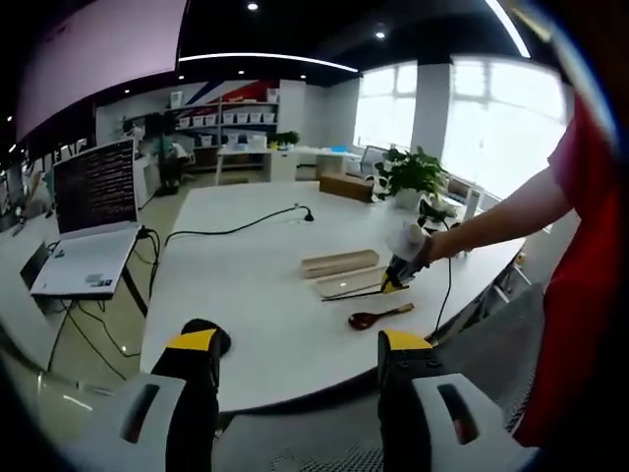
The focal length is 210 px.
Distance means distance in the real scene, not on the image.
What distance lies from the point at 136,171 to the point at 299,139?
301.2 centimetres

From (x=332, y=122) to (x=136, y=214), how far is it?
19.091 feet

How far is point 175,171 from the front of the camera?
366.9cm

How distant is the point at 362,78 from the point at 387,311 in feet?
17.00

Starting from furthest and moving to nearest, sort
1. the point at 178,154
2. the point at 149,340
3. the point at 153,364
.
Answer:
the point at 178,154, the point at 149,340, the point at 153,364

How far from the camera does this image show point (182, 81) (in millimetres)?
3825

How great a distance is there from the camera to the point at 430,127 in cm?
233.6

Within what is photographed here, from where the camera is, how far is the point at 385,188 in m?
1.06

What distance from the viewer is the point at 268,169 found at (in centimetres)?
341.4

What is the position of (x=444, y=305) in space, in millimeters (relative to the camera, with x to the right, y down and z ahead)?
(368, 179, 445)

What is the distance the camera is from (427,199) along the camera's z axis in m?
1.06

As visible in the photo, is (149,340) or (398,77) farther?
(398,77)

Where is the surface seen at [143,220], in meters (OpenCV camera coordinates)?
(-2.481, -0.265, 2.452)

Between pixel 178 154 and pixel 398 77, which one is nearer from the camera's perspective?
pixel 398 77

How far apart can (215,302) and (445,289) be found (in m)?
0.62

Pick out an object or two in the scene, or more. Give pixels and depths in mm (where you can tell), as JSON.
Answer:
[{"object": "chopsticks", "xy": [367, 293], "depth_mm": 486}, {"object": "case", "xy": [339, 262], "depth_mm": 577}, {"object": "laptop", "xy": [93, 221]}, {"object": "black cable", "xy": [228, 232]}, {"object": "potted plant", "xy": [413, 175], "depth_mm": 1010}, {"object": "spoon", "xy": [378, 317], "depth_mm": 411}]

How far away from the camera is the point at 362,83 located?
3.70 m

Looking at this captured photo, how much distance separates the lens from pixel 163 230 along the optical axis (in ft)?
7.40
